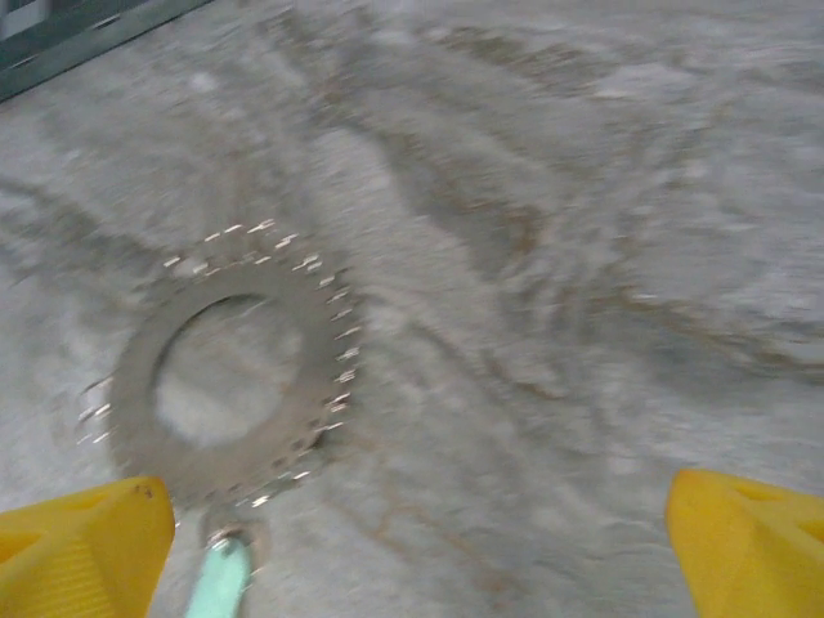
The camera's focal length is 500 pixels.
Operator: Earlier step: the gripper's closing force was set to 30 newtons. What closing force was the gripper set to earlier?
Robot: 30 newtons
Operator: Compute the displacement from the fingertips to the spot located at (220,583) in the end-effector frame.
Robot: left: 3.3 inches / down: 4.9 inches / forward: 2.9 inches
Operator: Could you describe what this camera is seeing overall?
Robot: A flat metal ring with short, shiny bits around its edge lies on a grey, marbled stone-like surface with brownish veins. Near it, at the bottom, is part of a pale green object, and a metallic edge crosses the top left corner. Two yellow gripper fingers show at the lower left and right, and the picture is a little blurry.
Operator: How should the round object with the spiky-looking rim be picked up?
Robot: Gently, avoiding the possibly sharp outer edge.
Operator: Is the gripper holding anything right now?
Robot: No, nothing is between its fingers.
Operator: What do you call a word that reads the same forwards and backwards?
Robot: A palindrome
